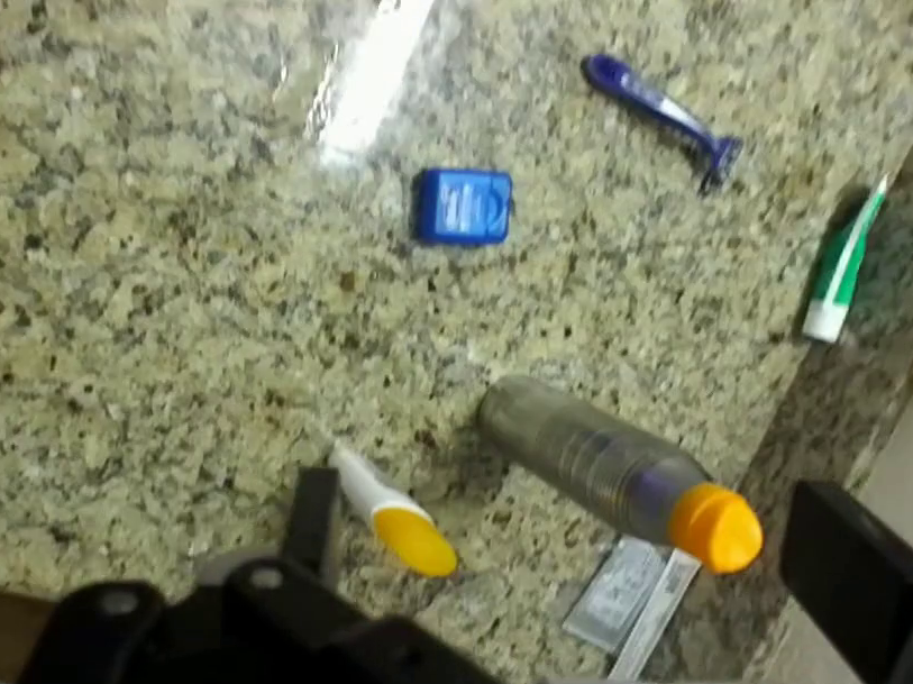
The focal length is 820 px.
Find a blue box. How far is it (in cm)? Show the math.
Position in the image: (463, 206)
Opposite edges: (412, 205), (512, 209)
Size in pixels = sqrt((512 - 412)**2 + (209 - 205)**2) = 100 px
Actual size ~ 5.6 cm
Depth = focal length * actual size / size in pixels = 820 * 5.6 / 100 = 45.9 cm
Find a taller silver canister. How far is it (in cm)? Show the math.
Position in the image: (619, 477)
Opposite edges: (600, 519), (643, 432)
Size in pixels = sqrt((643 - 600)**2 + (519 - 432)**2) = 97 px
Actual size ~ 4.7 cm
Depth = focal length * actual size / size in pixels = 820 * 4.7 / 97 = 39.7 cm
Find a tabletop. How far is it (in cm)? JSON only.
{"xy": [92, 392], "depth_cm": 42.1}
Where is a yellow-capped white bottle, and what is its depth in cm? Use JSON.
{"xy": [387, 508], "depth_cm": 40.1}
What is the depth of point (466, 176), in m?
0.45
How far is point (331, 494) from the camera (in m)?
0.14
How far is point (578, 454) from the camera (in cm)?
41.6
